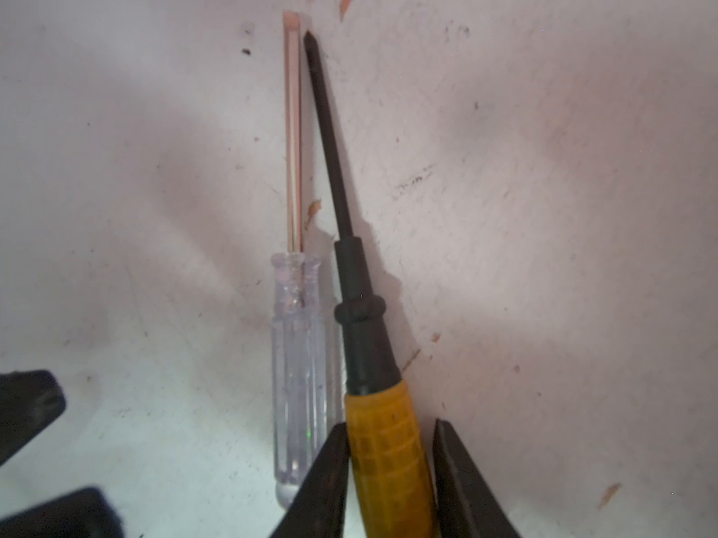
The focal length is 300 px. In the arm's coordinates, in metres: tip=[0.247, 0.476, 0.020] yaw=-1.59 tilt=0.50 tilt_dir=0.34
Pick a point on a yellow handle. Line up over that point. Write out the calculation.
Yellow handle: pixel (382, 447)
Spot straight below the gripper: (382, 439)
Offset right in the image ~ 0.002 m
Offset up in the image ~ 0.005 m (measured parallel to the ground, though from here the point appears below the landing spot)
Image right, in the arm's axes = (cos(yaw), sin(yaw)) = (cos(-1.59), sin(-1.59)) = (-0.019, -1.000)
Image up, in the arm's axes = (-sin(yaw), cos(yaw)) = (1.000, -0.019)
Move = offset right * image right + offset up * image up = 0.002 * (-0.019, -1.000) + 0.005 * (1.000, -0.019) = (0.005, -0.002) m
Goal = tip + move = (0.247, 0.476) + (0.005, -0.002) = (0.252, 0.474) m
Distance to move = sqrt(0.005**2 + (-0.002)**2) = 0.005 m
Lined up to begin with (within 0.02 m)? 0.005 < 0.02, so yes
